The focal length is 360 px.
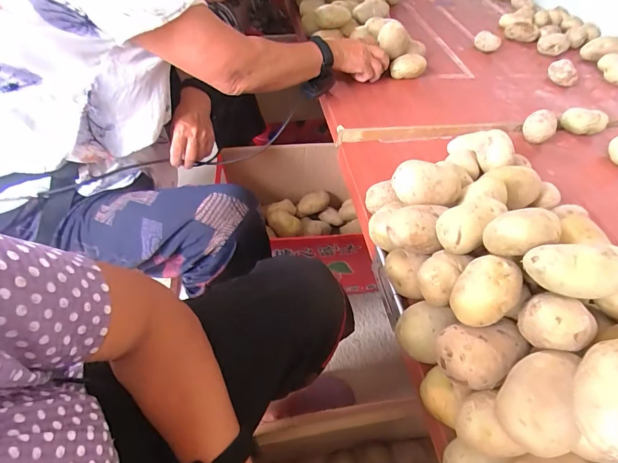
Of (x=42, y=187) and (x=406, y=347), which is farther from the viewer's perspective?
(x=42, y=187)

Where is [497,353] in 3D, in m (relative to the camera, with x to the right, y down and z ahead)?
(0.160, 0.104, 0.307)

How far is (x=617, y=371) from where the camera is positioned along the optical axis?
0.231m

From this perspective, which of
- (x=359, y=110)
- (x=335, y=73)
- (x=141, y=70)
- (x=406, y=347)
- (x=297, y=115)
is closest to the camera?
(x=406, y=347)

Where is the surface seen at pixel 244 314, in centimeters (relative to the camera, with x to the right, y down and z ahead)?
(-7.0, 8.9, 38.5)

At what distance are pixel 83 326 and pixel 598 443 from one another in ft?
1.146

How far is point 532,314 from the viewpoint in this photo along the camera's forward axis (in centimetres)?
29.4

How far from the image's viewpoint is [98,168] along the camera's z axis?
56.1 centimetres

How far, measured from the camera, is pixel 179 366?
1.052ft

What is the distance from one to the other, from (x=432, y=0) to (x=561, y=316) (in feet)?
3.974

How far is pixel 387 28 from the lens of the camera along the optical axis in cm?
71.1

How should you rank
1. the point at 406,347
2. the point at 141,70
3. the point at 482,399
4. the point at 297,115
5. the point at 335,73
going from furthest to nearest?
the point at 297,115, the point at 335,73, the point at 141,70, the point at 406,347, the point at 482,399

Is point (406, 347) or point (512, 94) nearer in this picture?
point (406, 347)

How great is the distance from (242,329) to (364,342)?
1.639 ft

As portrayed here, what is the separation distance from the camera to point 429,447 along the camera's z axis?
2.177 ft

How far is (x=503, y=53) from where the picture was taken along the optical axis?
35.80 inches

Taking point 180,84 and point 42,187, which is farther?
point 180,84

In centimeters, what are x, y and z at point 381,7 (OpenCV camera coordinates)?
(16.3, -50.5, 81.3)

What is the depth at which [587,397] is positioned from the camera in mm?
233

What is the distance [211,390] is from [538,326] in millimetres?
283

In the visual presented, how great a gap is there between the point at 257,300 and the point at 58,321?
0.181 m

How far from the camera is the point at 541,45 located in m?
0.873

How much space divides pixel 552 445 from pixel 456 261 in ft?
0.530
